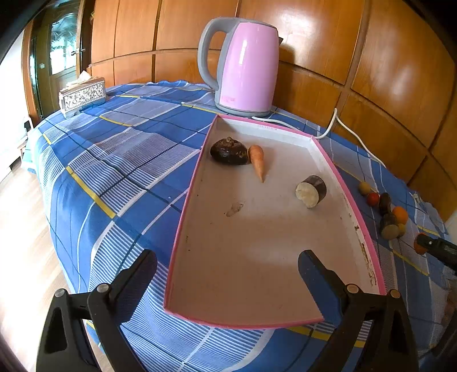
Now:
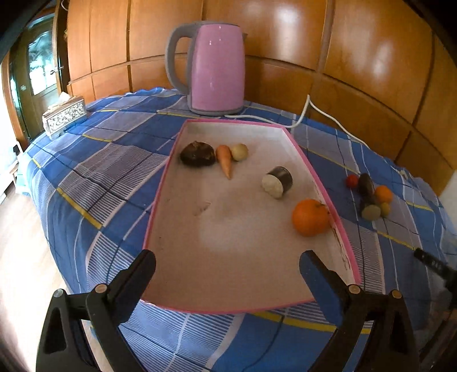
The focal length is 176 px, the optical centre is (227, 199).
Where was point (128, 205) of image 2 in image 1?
[150, 195]
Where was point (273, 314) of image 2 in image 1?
[305, 328]
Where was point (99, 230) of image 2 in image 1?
[112, 220]
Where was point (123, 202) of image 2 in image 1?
[144, 191]
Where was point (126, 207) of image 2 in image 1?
[146, 197]
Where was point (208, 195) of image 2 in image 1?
[240, 196]
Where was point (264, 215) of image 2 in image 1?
[297, 223]
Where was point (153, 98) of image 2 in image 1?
[176, 90]
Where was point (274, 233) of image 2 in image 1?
[307, 244]
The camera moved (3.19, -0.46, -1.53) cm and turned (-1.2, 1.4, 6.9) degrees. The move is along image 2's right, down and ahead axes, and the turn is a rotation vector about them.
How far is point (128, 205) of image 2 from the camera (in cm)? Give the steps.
Match in image 1: (150, 195)
Lens distortion: too large to triangulate
Estimated depth ≈ 19.0 cm
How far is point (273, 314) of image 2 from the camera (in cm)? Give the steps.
Match in image 1: (305, 328)
Lens distortion: too large to triangulate
Estimated depth ≈ 12.5 cm
